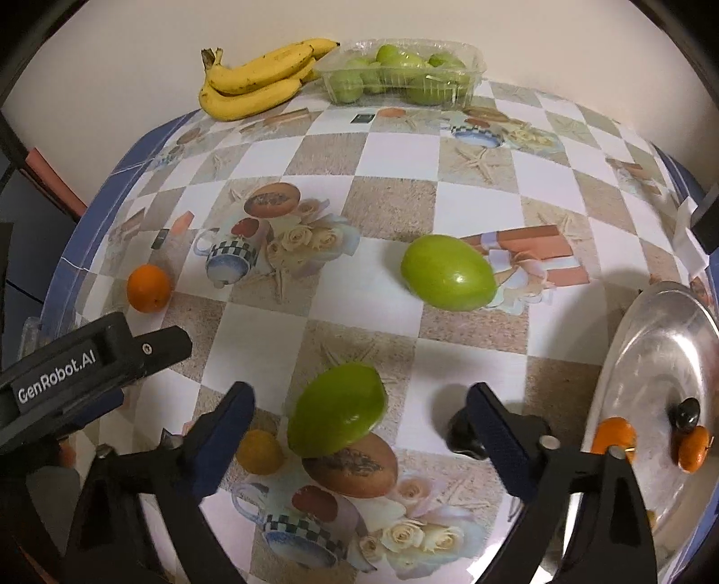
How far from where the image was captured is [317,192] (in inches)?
7.99

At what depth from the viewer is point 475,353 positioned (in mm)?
141

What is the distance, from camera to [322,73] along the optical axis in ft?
0.72

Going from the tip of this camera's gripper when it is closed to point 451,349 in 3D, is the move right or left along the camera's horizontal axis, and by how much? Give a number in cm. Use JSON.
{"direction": "right", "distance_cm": 5.0}

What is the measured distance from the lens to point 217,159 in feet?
0.84

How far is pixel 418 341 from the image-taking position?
0.15 meters

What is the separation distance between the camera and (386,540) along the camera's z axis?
110 mm

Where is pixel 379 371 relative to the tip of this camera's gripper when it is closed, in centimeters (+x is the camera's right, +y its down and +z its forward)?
(1.0, -0.2, 1.8)

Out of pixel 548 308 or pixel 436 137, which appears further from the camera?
pixel 436 137

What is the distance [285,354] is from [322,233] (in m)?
0.09

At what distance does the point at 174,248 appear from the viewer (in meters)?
0.21

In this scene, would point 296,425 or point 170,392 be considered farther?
point 170,392

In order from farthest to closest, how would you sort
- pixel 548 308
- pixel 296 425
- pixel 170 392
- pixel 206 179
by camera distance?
pixel 206 179, pixel 170 392, pixel 548 308, pixel 296 425

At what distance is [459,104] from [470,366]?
0.28m

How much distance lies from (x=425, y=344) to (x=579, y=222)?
0.529 ft

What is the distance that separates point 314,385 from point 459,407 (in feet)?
0.25

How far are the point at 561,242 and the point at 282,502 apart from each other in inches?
9.73

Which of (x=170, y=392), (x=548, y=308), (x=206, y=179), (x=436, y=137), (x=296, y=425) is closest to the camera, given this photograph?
(x=296, y=425)

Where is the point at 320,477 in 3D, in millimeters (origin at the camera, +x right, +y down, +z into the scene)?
(-21, 92, 130)

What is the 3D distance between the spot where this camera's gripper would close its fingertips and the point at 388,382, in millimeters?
22

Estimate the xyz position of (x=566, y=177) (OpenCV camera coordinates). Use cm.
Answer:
(18.6, -11.7, 17.2)

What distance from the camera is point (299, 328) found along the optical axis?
0.539 feet

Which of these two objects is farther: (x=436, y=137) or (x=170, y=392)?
(x=436, y=137)

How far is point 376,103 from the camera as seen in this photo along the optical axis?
0.808 ft

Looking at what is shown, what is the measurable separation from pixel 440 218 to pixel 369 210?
0.164 feet

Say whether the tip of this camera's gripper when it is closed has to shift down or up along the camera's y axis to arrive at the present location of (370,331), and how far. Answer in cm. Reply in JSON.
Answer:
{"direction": "up", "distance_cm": 2.4}

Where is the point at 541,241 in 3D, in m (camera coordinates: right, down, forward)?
(0.127, -0.047, 0.156)
